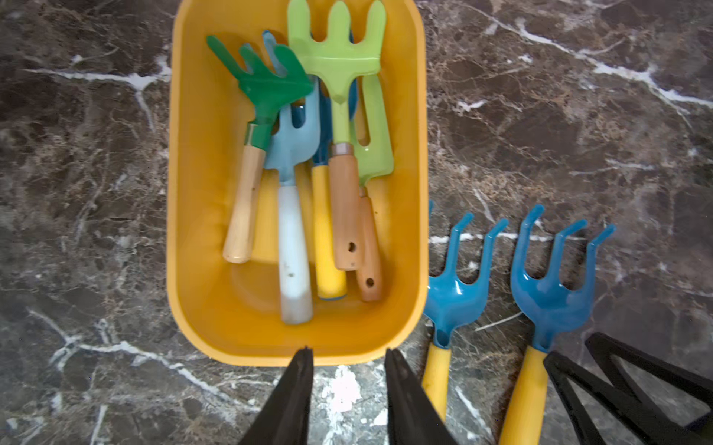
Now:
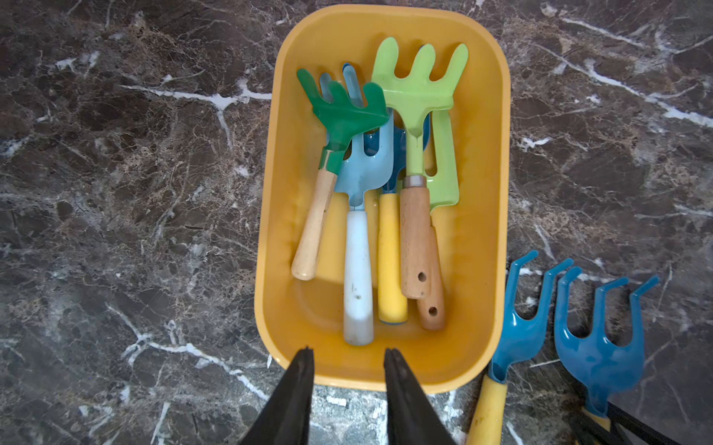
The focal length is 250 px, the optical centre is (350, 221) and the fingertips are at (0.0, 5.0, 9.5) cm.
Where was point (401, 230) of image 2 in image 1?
[331, 202]
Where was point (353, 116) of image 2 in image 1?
[279, 87]
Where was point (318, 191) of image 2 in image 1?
[244, 169]
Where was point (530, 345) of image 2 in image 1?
[473, 308]
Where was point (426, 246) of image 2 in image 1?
[355, 216]
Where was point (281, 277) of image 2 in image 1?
[212, 263]
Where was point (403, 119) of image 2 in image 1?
[327, 86]
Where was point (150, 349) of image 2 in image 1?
[81, 351]
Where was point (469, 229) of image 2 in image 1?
[403, 196]
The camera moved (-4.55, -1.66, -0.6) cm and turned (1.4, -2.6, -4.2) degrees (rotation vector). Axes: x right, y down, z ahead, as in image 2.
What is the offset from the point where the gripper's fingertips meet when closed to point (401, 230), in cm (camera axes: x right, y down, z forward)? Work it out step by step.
Same point in image 1: (331, 202)
Lens distortion: small
With the camera's turn undone = (331, 202) rotated by (-1.4, 2.6, 4.2) degrees = (344, 207)
Shift in x = 344 - 401 = -57 px
Pixels from centre = 344 - 350 = -6 px
Depth = (focal length × move right - pixels from centre × move ahead) / shift = (250 × (-4.55) - (-6) × (-0.6)) / (-57) = (-1137.5 - 3.6) / (-57) = -1141.1 / (-57) = 20.0 cm
Right of the camera = (x - centre x) × depth / focal length = (401 - 350) × 20.0 / 250 = 4.1 cm
Down from the camera = (y - centre y) × depth / focal length = (230 - 221) × 20.0 / 250 = 0.7 cm
From the fingertips = (right, down, depth) - fingertips = (4.1, 0.7, 20.0) - (0.0, 5.0, 9.5) = (4.1, -4.3, 10.5) cm
If I closed now, would that point be between the fingertips? no
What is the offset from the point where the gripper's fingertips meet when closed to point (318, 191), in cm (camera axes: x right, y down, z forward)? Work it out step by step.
Same point in image 1: (244, 169)
Lens distortion: small
With the camera's turn undone = (244, 169) rotated by (-1.4, 2.6, 4.2) degrees = (261, 169)
Shift in x = 261 - 318 = -57 px
Pixels from centre = 261 - 350 = -89 px
Depth = (focal length × move right - pixels from centre × move ahead) / shift = (250 × (-4.55) - (-89) × (-0.6)) / (-57) = (-1137.5 - 53.4) / (-57) = -1190.9 / (-57) = 20.9 cm
Right of the camera ≈ -2.7 cm
Down from the camera ≈ -2.3 cm
From the fingertips = (right, down, depth) - fingertips = (-2.7, -2.3, 20.9) - (0.0, 5.0, 9.5) = (-2.7, -7.3, 11.4) cm
If I closed now, would that point be between the fingertips? no
